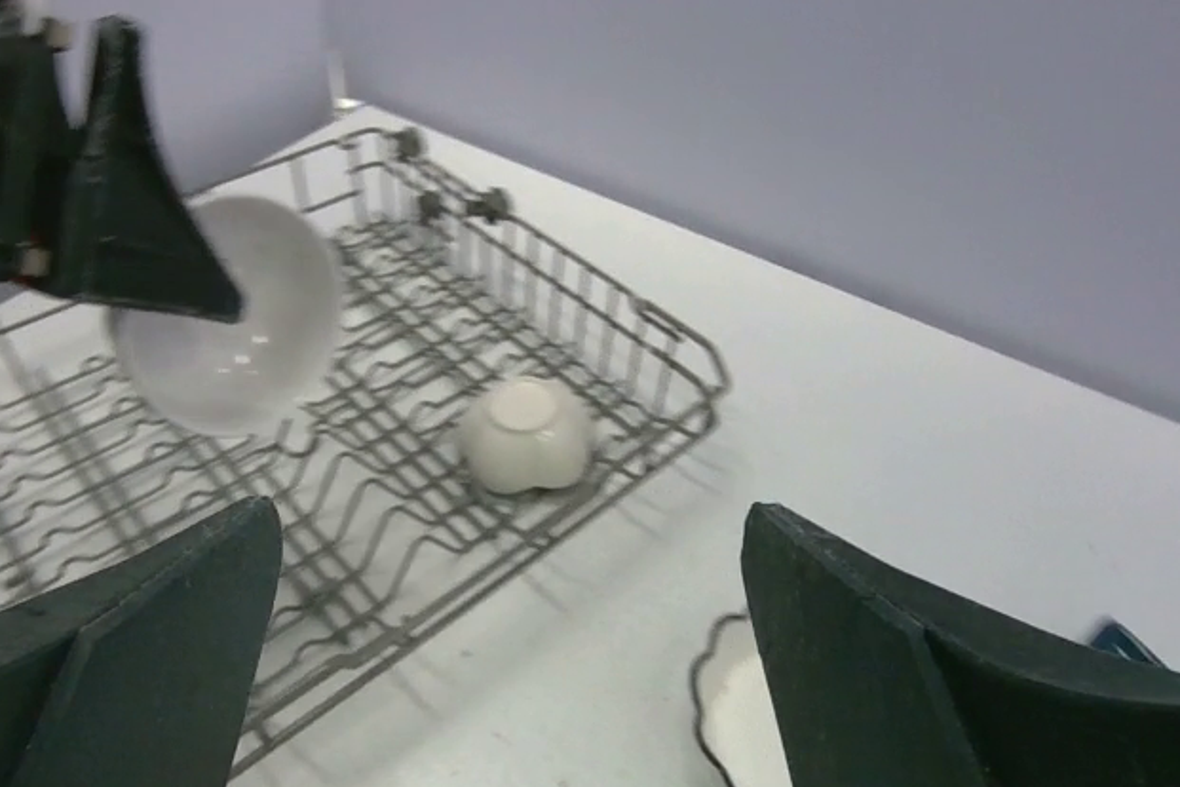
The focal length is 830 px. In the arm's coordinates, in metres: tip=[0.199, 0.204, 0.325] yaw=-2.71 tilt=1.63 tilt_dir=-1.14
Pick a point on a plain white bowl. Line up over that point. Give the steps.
Plain white bowl: pixel (221, 375)
Going straight down, the gripper lands: below the picture
Gap right in the picture ≈ -0.137 m
Gap up in the picture ≈ 0.185 m
Picture right, in the arm's axes = (cos(yaw), sin(yaw)) = (cos(-2.71), sin(-2.71)) = (-0.908, -0.418)
Picture up, in the arm's axes = (-sin(yaw), cos(yaw)) = (0.418, -0.908)
Move = gap right × picture right + gap up × picture up = -0.137 × (-0.908, -0.418) + 0.185 × (0.418, -0.908) = (0.202, -0.111) m
Goal = tip + move = (0.199, 0.204) + (0.202, -0.111) = (0.401, 0.093) m
Distance to move = √(0.202² + (-0.111)²) = 0.230 m
Already lined up (within 0.02 m)? 0.230 ≥ 0.02, so no
